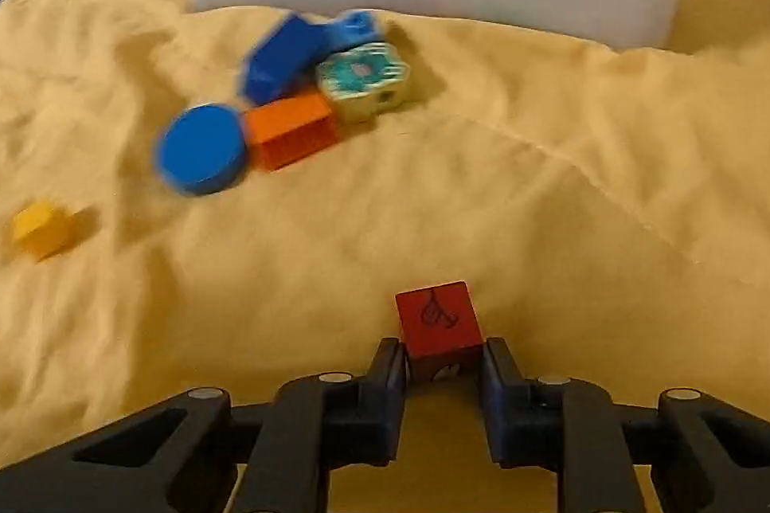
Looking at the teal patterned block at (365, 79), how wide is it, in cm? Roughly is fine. 3 cm
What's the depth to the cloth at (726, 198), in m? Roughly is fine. 0.18 m
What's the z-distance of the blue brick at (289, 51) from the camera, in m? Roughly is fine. 0.21 m
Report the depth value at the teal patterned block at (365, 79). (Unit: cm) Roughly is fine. 21 cm
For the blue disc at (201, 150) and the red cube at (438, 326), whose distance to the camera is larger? the blue disc
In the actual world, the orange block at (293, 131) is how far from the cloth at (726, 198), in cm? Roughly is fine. 15 cm
